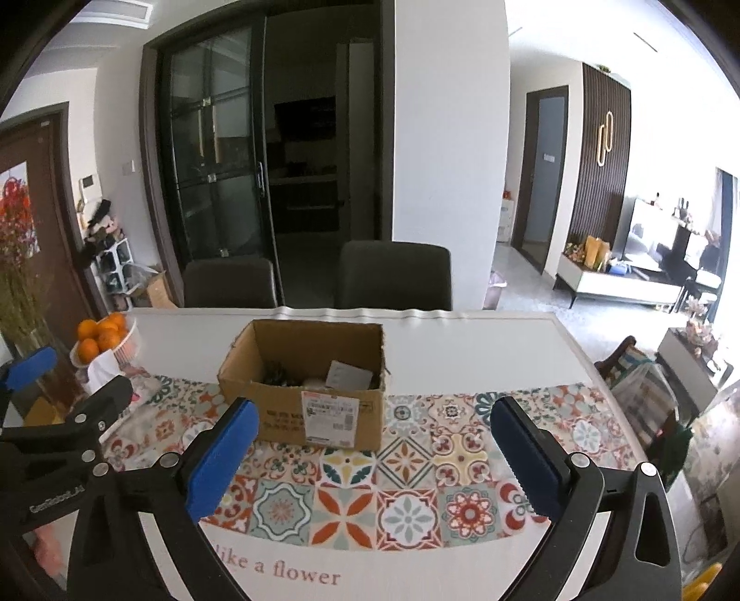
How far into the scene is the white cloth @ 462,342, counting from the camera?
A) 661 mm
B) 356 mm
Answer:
A
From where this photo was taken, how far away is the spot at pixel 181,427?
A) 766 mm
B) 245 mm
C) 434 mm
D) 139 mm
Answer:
C
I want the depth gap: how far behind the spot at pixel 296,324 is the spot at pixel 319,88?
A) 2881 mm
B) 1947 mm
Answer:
B
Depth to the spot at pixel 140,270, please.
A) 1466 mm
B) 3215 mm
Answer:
A
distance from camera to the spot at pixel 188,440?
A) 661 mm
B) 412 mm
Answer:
B
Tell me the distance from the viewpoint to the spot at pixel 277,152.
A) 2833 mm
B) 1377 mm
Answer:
A
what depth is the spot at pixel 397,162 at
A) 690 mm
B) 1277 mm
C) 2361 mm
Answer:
B
